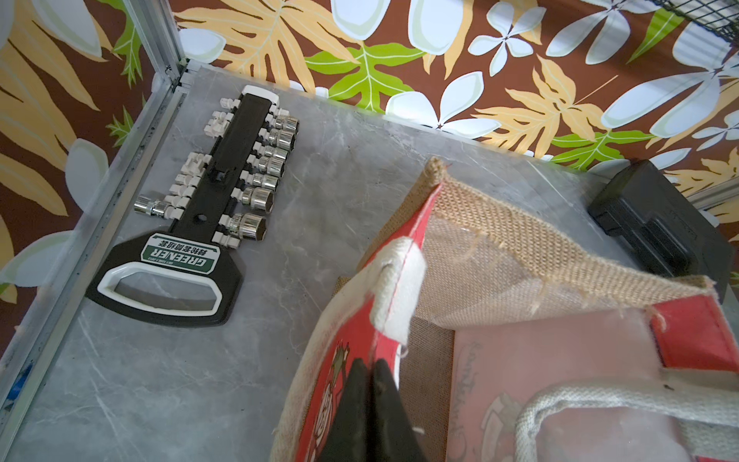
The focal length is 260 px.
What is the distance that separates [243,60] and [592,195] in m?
0.722

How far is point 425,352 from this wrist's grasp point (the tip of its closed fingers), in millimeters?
254

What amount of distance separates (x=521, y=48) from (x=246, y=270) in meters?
0.487

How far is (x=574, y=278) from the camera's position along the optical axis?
0.157 meters

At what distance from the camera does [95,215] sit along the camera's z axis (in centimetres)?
32.4

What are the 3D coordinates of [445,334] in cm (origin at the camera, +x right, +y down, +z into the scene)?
(9.9, 12.7, 33.2)

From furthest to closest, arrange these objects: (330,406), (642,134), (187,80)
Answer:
1. (642,134)
2. (187,80)
3. (330,406)

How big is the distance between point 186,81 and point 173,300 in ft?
1.058

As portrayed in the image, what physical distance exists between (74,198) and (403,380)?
433 millimetres

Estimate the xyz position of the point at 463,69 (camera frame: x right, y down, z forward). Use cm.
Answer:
(15.6, -24.3, 42.1)

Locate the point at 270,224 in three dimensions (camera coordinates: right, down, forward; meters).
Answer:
(-0.126, -0.005, 0.334)

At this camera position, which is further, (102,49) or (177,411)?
(102,49)

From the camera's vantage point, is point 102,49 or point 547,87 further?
point 547,87

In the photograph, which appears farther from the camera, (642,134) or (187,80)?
(642,134)

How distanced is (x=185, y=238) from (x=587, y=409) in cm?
37.2

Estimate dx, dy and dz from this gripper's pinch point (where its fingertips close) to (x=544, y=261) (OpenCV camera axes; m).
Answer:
(0.103, -0.032, 0.056)

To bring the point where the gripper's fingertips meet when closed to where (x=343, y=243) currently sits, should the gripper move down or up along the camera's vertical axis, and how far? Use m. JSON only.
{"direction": "up", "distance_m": 0.031}

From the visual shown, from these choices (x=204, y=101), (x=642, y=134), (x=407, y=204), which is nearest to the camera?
(x=407, y=204)

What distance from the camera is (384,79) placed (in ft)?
1.455

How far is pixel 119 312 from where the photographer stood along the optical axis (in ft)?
0.813

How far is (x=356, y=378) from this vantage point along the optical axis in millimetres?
81

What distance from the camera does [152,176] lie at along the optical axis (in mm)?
315

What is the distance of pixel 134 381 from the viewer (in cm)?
24.1

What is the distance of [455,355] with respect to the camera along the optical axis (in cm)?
31.2

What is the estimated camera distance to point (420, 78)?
43.7 cm

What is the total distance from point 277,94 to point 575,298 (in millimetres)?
456

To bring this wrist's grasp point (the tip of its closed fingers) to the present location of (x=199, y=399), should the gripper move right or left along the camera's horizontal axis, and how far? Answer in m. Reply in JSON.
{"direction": "left", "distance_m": 0.162}
